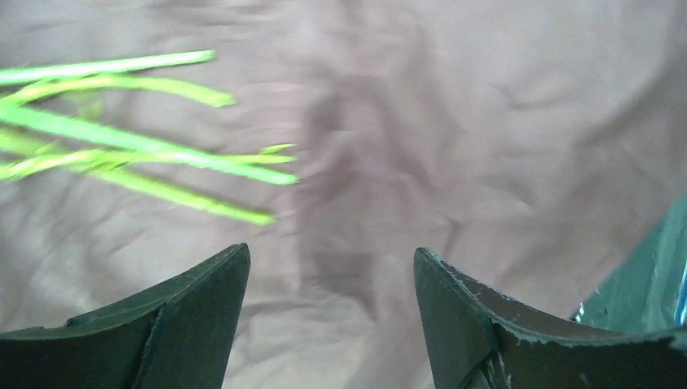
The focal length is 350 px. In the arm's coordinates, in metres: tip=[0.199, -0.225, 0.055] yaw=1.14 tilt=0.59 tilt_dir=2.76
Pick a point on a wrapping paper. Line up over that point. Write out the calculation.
Wrapping paper: at (486, 121)
Where the gripper would land: (337, 218)
Error right in the picture ≈ 0.078 m
Error up in the picture ≈ 0.053 m
Picture right, in the arm's axes = (cos(yaw), sin(yaw)) = (cos(1.14), sin(1.14)) = (0.418, 0.909)
Picture up, in the arm's axes = (-sin(yaw), cos(yaw)) = (-0.909, 0.418)
Move = error right · picture right + error up · picture up = 0.078 · (0.418, 0.909) + 0.053 · (-0.909, 0.418) = (-0.016, 0.093) m
Target = tip + move = (0.199, -0.225) + (-0.016, 0.093) = (0.183, -0.132) m
Length of the move = √((-0.016)² + 0.093²) = 0.094 m
Already lined up (within 0.02 m)? 0.094 ≥ 0.02, so no
